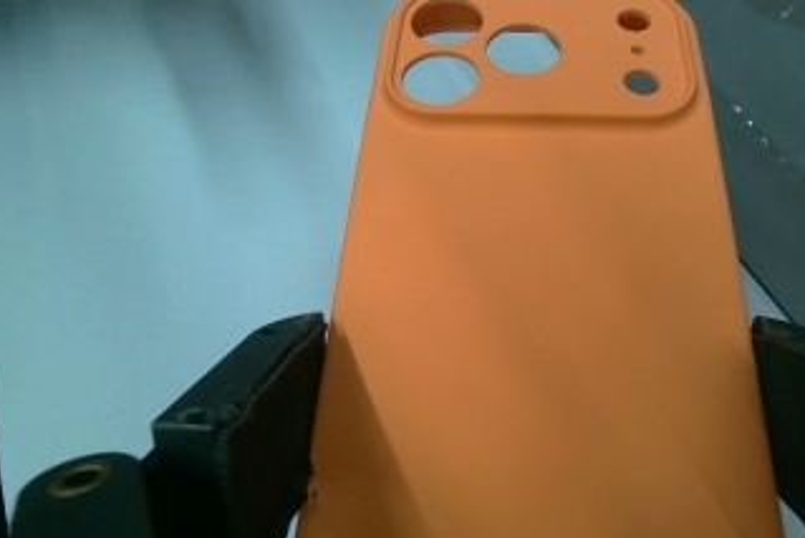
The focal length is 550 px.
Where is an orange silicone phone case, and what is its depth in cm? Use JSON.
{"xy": [541, 448], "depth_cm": 7.4}
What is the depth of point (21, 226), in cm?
20.3
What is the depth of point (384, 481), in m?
0.074
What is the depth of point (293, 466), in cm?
7.2
